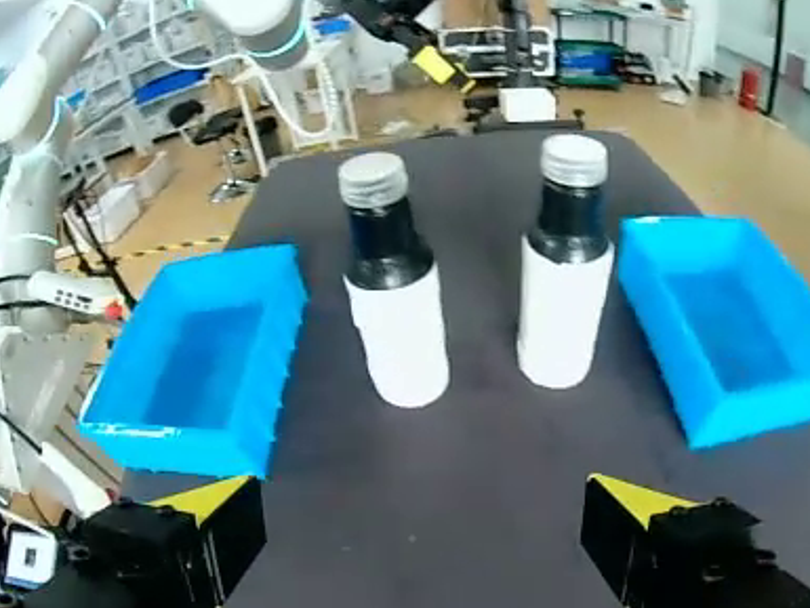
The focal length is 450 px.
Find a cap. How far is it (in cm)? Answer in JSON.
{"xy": [371, 177], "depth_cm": 23.7}
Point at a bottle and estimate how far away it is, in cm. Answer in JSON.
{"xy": [567, 247], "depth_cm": 27.4}
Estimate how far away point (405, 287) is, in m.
0.276
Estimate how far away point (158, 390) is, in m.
0.380
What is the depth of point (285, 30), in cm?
47.7
